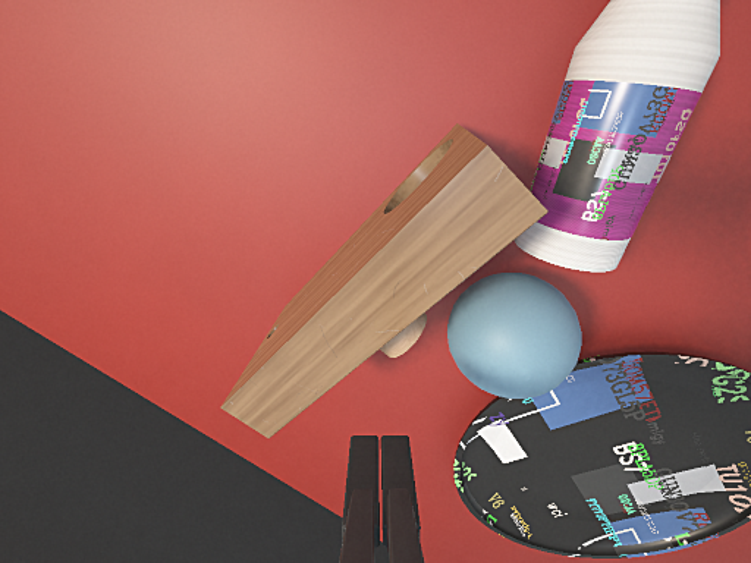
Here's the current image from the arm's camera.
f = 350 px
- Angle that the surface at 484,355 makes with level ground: 36°
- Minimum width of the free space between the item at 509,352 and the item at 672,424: 0.8 inches
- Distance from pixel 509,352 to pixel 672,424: 7.2 inches
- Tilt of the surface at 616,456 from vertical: 90°
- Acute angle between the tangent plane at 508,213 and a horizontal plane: 0°
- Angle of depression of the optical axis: 61°
